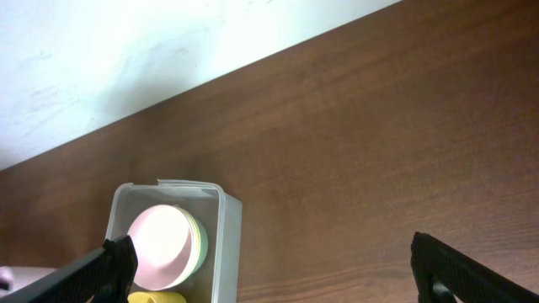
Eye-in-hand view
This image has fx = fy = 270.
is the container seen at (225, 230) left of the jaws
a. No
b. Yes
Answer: b. Yes
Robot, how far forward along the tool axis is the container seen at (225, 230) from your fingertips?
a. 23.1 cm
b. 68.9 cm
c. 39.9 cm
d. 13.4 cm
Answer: a. 23.1 cm
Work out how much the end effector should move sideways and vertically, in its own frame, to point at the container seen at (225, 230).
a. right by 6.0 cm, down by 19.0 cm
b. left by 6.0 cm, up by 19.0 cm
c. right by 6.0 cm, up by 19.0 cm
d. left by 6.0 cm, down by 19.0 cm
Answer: d. left by 6.0 cm, down by 19.0 cm
